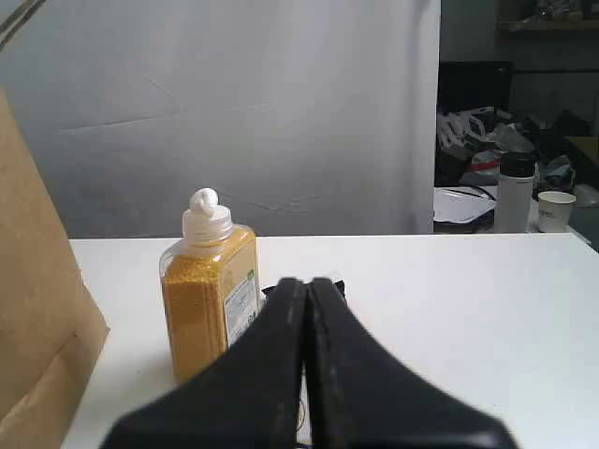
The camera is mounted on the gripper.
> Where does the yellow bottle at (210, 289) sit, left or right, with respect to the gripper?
That's left.
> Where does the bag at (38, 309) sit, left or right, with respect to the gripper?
That's left.
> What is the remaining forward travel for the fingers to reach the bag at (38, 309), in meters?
Approximately 0.192 m.
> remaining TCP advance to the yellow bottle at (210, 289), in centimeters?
Close to 22.1 cm.
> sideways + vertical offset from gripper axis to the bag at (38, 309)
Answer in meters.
The in-plane displacement from the gripper axis to the bag at (38, 309) amounts to 0.188 m to the left and 0.115 m down.
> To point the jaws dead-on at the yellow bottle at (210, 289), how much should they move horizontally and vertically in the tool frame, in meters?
You'd move 0.070 m to the left and 0.117 m down.
